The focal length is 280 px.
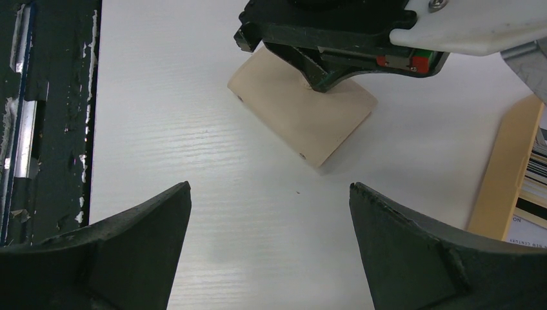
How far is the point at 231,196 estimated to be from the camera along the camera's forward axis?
0.229 m

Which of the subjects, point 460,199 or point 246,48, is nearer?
point 246,48

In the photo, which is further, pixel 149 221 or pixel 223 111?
pixel 223 111

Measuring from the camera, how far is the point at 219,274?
216mm

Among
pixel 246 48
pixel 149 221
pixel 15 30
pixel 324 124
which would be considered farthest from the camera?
pixel 15 30

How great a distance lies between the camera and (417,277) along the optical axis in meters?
0.080

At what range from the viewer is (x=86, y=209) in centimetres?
22.7

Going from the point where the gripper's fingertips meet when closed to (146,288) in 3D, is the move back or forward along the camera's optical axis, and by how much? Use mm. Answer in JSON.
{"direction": "back", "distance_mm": 53}

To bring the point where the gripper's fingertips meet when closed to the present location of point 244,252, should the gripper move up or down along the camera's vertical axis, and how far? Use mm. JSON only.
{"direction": "down", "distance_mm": 59}

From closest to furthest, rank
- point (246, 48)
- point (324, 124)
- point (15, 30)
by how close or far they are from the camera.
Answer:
point (246, 48) < point (324, 124) < point (15, 30)

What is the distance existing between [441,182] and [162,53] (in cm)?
27.2

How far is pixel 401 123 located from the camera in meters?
0.242

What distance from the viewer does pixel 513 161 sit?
0.201m

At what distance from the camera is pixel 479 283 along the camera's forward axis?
56 millimetres

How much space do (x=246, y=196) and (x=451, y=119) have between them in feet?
0.623

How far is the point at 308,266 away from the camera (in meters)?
0.217

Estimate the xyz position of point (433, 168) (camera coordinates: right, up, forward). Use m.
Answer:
(0.136, -0.010, 0.233)

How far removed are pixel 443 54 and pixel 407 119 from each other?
5.75 inches

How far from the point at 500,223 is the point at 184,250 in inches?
8.96

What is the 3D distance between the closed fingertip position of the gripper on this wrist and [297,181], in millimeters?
85

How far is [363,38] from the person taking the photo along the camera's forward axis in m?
0.103

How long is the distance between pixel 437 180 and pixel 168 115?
0.236 meters

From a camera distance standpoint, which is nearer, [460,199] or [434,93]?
[460,199]

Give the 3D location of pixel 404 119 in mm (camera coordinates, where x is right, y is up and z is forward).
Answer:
(116, 32, 243)

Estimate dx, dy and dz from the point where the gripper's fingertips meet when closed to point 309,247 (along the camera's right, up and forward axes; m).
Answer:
(0.032, -0.056, 0.071)

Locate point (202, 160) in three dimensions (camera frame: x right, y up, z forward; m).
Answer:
(-0.059, -0.004, 0.236)

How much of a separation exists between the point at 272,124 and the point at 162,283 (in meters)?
0.155
